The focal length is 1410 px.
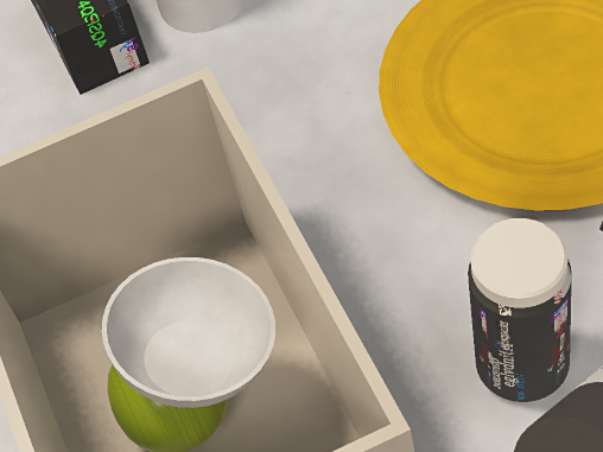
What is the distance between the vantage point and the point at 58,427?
988 mm

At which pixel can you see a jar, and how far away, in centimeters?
[520, 309], 85.5 centimeters

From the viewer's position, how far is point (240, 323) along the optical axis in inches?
36.03

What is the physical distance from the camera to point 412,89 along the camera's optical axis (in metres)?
1.10

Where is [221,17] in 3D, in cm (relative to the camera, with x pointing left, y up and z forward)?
(6.7, 17.5, 118.0)

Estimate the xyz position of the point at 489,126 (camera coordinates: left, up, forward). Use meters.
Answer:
(-0.144, 0.076, 1.083)

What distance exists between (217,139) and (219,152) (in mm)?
14

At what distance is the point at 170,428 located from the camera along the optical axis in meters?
0.91

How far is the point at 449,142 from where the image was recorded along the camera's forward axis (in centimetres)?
107.1

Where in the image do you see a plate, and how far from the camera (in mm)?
(547,80), 1100 mm

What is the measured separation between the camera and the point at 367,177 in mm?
1077

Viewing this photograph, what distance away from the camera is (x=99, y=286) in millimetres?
1050

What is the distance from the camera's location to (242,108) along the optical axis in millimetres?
1133
